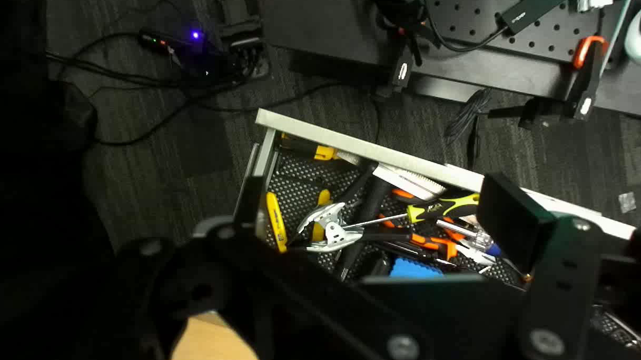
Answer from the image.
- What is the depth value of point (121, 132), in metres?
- 1.548 m
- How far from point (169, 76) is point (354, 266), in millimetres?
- 1227 mm
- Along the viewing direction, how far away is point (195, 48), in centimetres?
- 143.2 cm
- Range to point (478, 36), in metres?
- 0.509 m
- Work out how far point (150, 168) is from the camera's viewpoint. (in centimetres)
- 155.5 cm
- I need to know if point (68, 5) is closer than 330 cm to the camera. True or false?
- true
